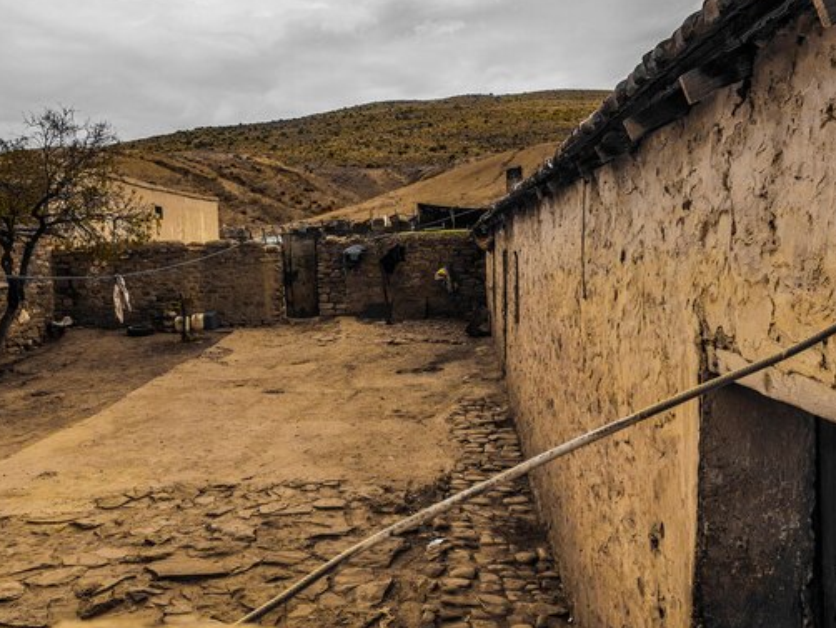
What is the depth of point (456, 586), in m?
5.12
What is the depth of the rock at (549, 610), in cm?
477.3
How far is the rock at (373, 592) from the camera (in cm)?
504.3
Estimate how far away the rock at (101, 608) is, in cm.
496.9
